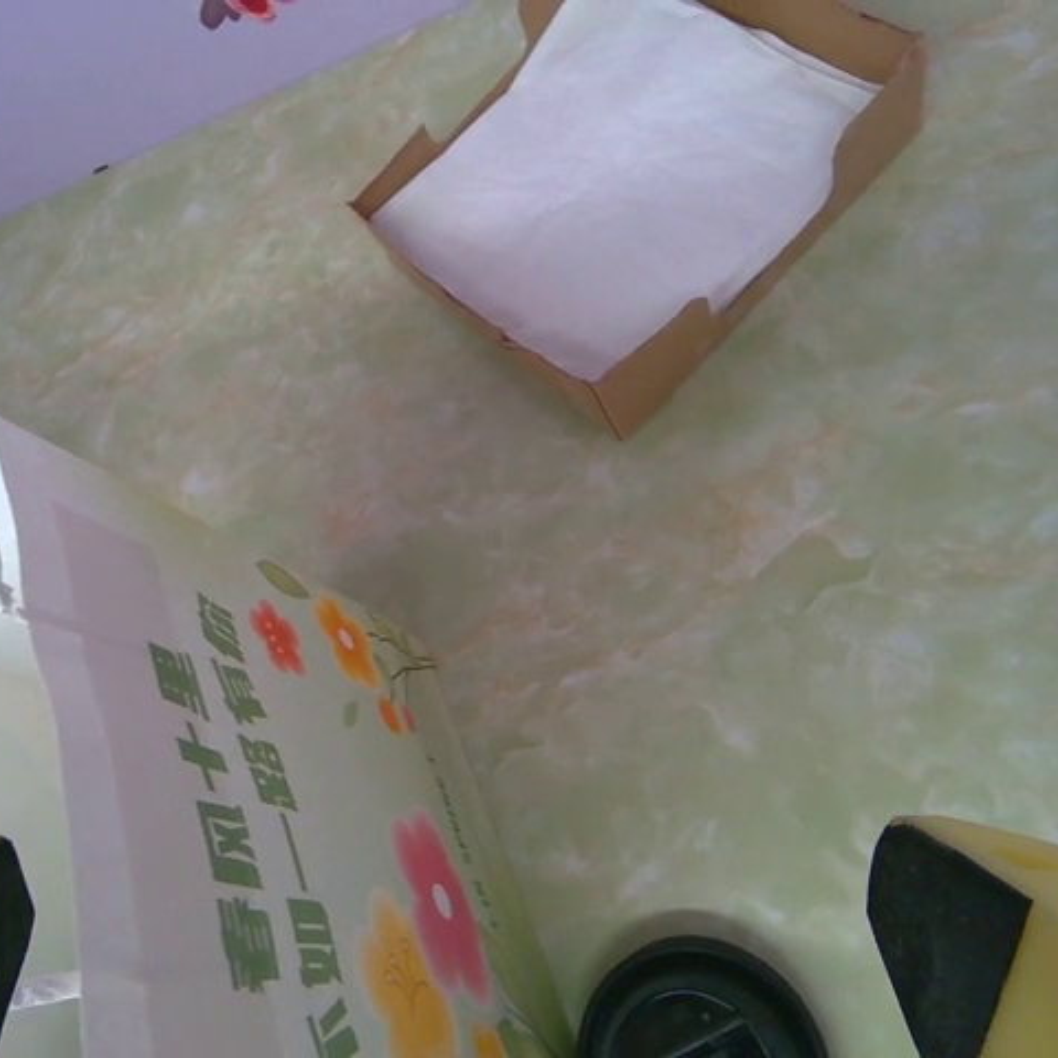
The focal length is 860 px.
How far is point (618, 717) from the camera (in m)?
0.382
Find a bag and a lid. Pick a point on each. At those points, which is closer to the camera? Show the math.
Bag: at (274, 884), depth ≈ 20.8 cm
Lid: at (702, 1026), depth ≈ 30.6 cm
Depths: 20.8 < 30.6
Closer to the camera: bag
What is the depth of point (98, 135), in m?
0.663
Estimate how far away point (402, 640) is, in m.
0.412
